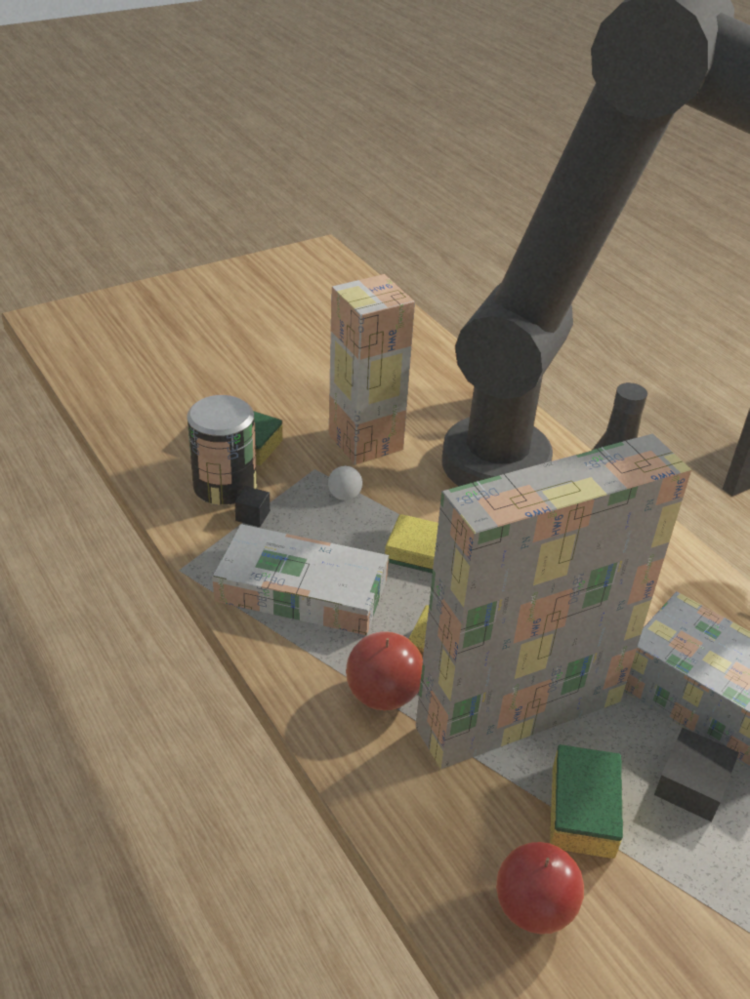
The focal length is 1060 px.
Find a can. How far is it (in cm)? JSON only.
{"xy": [222, 448], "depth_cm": 116.9}
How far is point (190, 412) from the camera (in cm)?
118.0
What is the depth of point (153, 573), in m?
2.183
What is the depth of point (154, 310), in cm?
154.9
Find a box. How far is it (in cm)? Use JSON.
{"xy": [542, 593], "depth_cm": 86.1}
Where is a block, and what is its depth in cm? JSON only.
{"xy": [252, 506], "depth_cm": 118.5}
